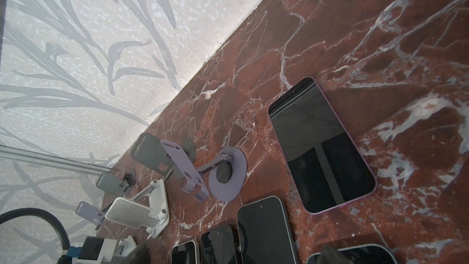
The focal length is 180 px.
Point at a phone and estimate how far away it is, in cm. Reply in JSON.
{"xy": [333, 176], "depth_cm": 18.8}
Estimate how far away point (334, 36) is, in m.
0.238
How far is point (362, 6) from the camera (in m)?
0.223
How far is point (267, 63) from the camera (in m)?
0.310
